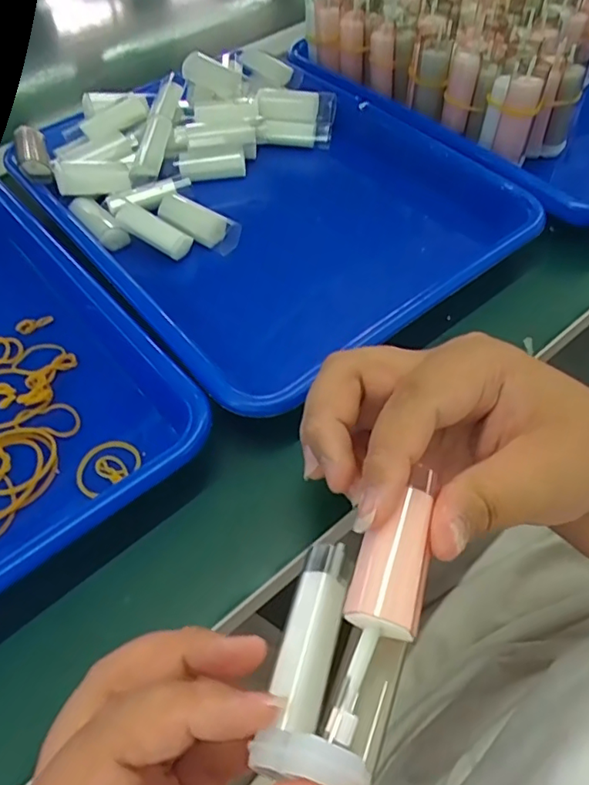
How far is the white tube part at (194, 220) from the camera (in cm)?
38.1
